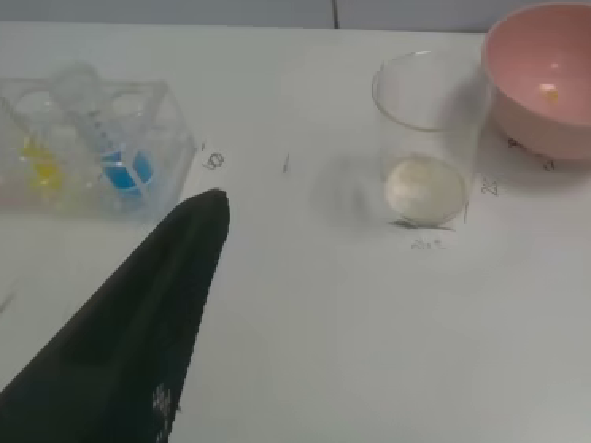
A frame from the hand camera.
Q: What's the camera depth reading for the surface at column 334, row 48? [meters]
A: 0.527 metres
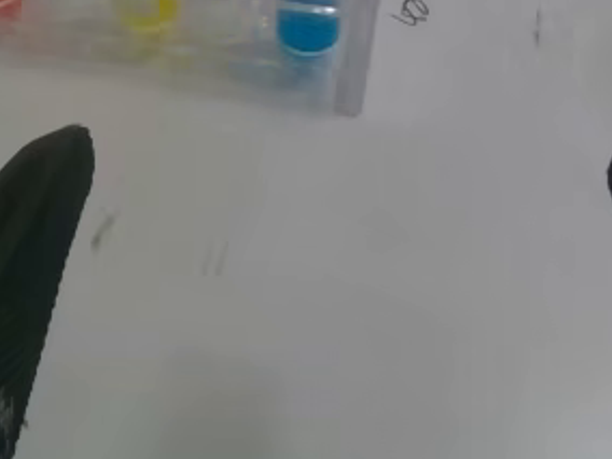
Q: What's the camera depth reading for the surface at column 404, row 123? [meters]
A: 0.320 metres
